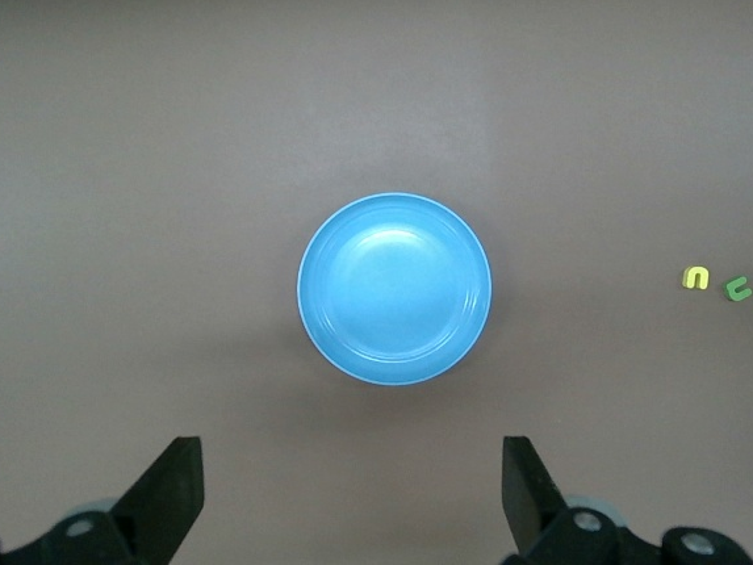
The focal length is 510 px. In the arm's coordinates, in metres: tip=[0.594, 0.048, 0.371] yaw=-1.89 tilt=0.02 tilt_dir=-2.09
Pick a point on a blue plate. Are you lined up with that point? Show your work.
Blue plate: at (396, 272)
Spot straight below the gripper: (371, 282)
Gap right in the image ≈ 0.026 m
Gap up in the image ≈ 0.010 m
Image right, in the arm's axes = (cos(yaw), sin(yaw)) = (cos(-1.89), sin(-1.89)) = (-0.314, -0.949)
Image up, in the arm's axes = (-sin(yaw), cos(yaw)) = (0.949, -0.314)
Move = gap right × image right + gap up × image up = 0.026 × (-0.314, -0.949) + 0.010 × (0.949, -0.314) = (0.001, -0.028) m
Goal = tip + move = (0.594, 0.048) + (0.001, -0.028) = (0.595, 0.020) m
Length of the move = √(0.001² + (-0.028)²) = 0.028 m
Lined up (within 0.02 m)? 0.028 ≥ 0.02, so no
